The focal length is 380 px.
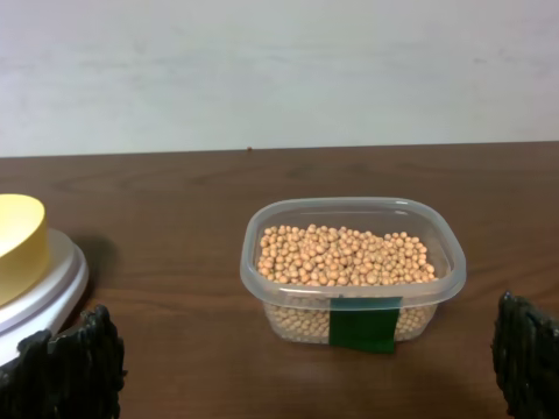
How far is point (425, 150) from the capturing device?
0.590 meters

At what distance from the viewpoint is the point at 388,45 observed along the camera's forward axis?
0.536 m

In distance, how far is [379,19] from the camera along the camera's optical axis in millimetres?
518

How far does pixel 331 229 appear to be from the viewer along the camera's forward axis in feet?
1.063

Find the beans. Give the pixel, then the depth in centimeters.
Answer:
(345, 254), 29.6 centimeters

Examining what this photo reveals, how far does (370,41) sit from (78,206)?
457 millimetres

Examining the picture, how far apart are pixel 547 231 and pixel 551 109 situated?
292 millimetres

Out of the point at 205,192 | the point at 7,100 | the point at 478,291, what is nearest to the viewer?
the point at 478,291

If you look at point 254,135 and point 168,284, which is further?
point 254,135

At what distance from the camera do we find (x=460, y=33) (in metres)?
0.525

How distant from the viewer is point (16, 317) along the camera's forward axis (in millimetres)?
290

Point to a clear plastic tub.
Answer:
(446, 249)

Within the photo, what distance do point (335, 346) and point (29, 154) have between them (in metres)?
0.606

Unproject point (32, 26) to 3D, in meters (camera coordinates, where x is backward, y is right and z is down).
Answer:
(-0.535, -0.343, -0.255)

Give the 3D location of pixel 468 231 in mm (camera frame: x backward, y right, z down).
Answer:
(-407, 209, 24)

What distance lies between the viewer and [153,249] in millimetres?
409

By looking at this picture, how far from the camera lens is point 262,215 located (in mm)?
320

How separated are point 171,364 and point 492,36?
0.583 metres

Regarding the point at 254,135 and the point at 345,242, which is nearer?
the point at 345,242
